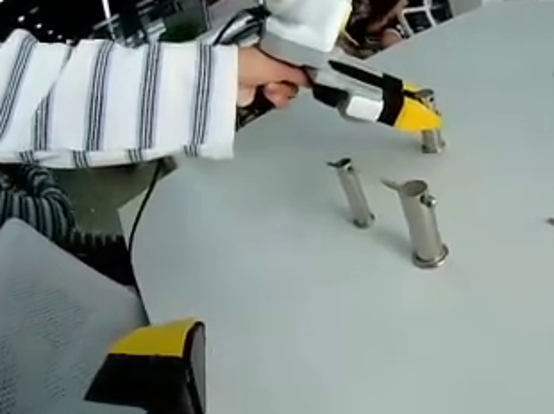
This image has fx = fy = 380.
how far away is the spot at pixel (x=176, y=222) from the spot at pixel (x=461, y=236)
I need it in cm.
35.4
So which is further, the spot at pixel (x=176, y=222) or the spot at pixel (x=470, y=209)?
spot at pixel (x=176, y=222)
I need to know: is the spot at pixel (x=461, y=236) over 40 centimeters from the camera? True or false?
False.
